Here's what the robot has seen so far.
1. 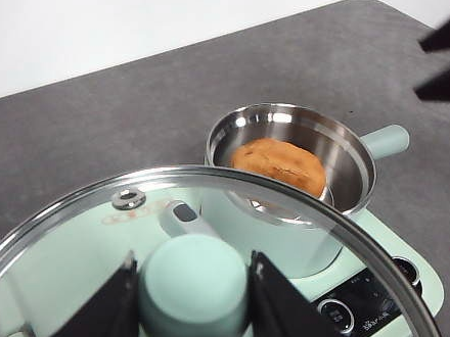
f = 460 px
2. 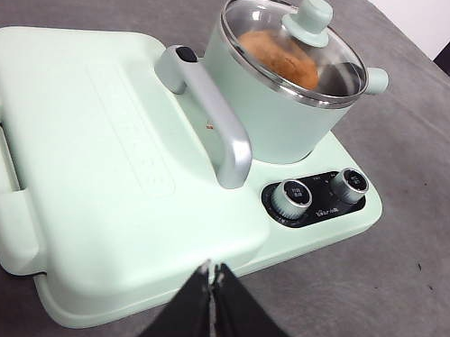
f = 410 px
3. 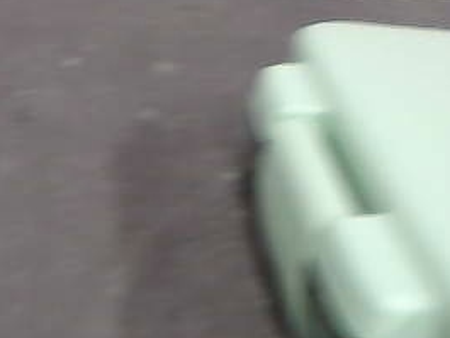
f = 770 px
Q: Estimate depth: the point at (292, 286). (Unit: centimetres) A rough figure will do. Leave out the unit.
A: 30
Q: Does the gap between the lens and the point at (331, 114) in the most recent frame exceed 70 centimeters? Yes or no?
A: No.
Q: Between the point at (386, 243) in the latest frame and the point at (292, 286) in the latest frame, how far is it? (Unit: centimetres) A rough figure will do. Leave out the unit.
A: 5
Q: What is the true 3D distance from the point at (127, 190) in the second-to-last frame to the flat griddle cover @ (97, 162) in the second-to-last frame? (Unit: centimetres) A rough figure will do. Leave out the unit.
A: 3
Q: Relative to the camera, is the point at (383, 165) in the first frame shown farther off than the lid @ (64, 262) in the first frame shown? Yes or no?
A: Yes.
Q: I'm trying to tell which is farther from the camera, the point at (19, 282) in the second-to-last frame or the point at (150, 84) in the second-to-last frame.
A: point at (150, 84) in the second-to-last frame
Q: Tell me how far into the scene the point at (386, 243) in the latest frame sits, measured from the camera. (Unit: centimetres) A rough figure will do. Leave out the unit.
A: 25
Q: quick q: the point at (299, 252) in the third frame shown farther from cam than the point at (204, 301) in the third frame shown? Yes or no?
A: No.
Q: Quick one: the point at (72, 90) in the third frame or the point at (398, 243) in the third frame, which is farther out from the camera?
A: point at (72, 90) in the third frame
